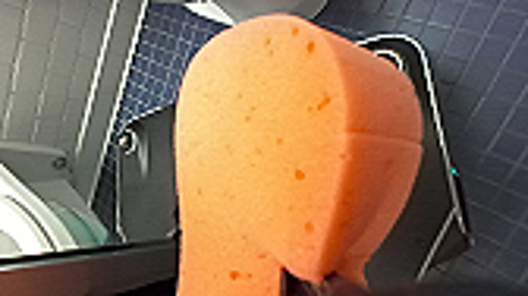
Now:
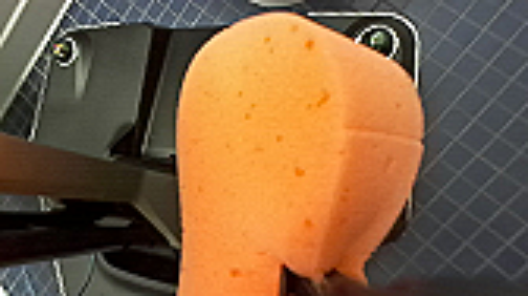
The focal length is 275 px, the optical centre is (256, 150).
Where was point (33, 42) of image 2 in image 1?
[106, 129]
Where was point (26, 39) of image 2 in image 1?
[101, 128]
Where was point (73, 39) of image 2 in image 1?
[133, 130]
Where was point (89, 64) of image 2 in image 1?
[147, 147]
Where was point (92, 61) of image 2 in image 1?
[149, 143]
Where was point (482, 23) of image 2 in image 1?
out of view
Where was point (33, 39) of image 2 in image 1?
[106, 127]
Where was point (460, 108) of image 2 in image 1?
[514, 90]
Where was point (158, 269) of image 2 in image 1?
out of view
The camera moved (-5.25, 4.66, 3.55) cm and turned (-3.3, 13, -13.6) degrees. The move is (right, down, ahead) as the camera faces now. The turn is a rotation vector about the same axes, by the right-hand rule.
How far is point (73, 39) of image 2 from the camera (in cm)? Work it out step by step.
Same point in image 1: (133, 130)
Lens distortion: small
With the camera's turn undone = (133, 130) rotated by (3.3, -13, 13.6) degrees = (59, 69)
Parallax in y = 69 - 39 = 30 px
Pixels from centre = 69 - 150 = -81 px
Depth = (focal length * move down - pixels from centre * move ahead) / parallax = (275 * 4.66 - (-81) * 3.55) / 30 = (1281.5 - (-287.55)) / 30 = 1569.05 / 30 = 52.3 cm
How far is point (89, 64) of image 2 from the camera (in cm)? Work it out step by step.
Same point in image 1: (147, 147)
Lens distortion: small
With the camera's turn undone = (147, 147) rotated by (3.3, -13, 13.6) degrees = (72, 93)
Parallax in y = 93 - 64 = 29 px
Pixels from centre = 93 - 150 = -57 px
Depth = (focal length * move down - pixels from centre * move ahead) / parallax = (275 * 4.66 - (-57) * 3.55) / 29 = (1281.5 - (-202.35)) / 29 = 1483.85 / 29 = 51.2 cm
